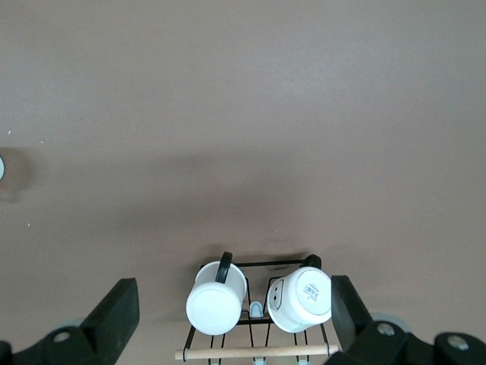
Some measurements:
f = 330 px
What's the depth to the cup @ (299, 297)? about 506 millimeters
is the gripper right of the cup @ (299, 297)
Answer yes or no. no
